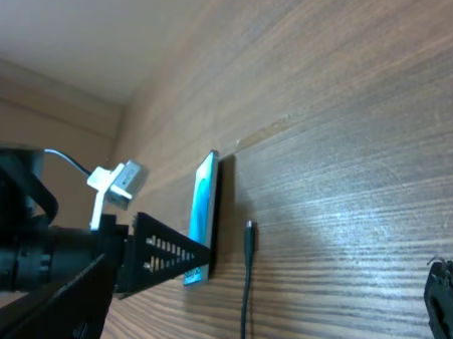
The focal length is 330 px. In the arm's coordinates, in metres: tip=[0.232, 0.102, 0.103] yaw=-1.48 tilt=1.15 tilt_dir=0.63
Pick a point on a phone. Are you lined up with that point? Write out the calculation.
Phone: pixel (203, 208)
Going straight down, the gripper lands at: (446, 296)
Error right in the image ≈ -0.237 m
Error up in the image ≈ 0.103 m
Image right, in the arm's axes = (cos(yaw), sin(yaw)) = (cos(-1.48), sin(-1.48)) = (0.091, -0.996)
Image up, in the arm's axes = (-sin(yaw), cos(yaw)) = (0.996, 0.091)
Move = error right × image right + error up × image up = -0.237 × (0.091, -0.996) + 0.103 × (0.996, 0.091) = (0.081, 0.245) m
New position = tip + move = (0.232, 0.102) + (0.081, 0.245) = (0.313, 0.347) m
Distance to move = √(0.081² + 0.245²) = 0.258 m
Lined up (within 0.02 m)? 0.258 ≥ 0.02, so no
